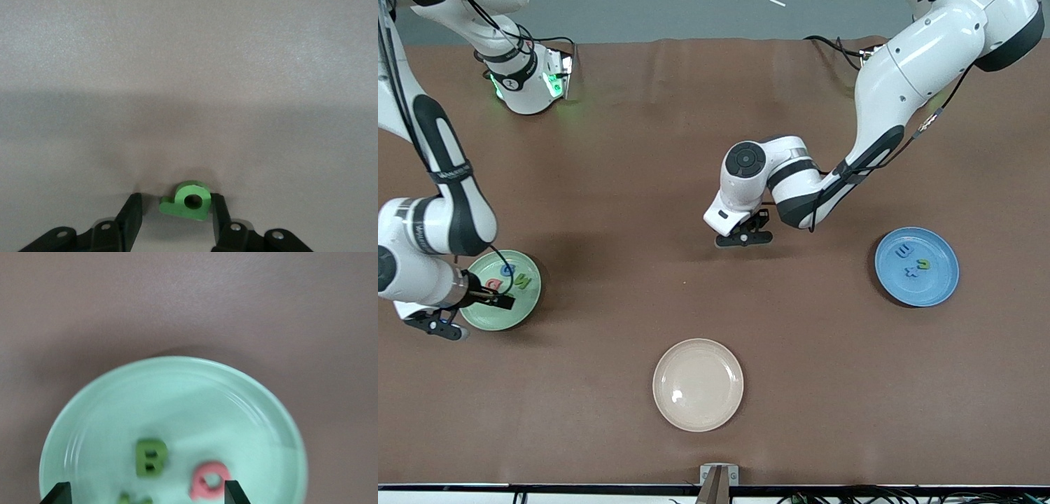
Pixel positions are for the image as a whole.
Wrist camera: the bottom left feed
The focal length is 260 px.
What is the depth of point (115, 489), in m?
0.218
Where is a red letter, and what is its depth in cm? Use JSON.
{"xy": [211, 480], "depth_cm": 21.8}
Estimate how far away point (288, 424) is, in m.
0.182
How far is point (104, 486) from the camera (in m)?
0.217
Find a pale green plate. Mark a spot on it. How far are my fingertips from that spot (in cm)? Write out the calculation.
Where the fingertips would meet: at (147, 485), depth: about 16.4 cm
Pale green plate: at (177, 404), depth: about 20.1 cm
Ahead = object depth - fingertip depth = 20.1 - 16.4 = 3.7 cm
Right of the fingertips: about 2.0 cm
Down from the fingertips: about -4.9 cm
Total distance = sqrt(ahead^2 + right^2 + down^2) = sqrt(3.7^2 + 2.0^2 + (-4.9)^2) = 6.5 cm
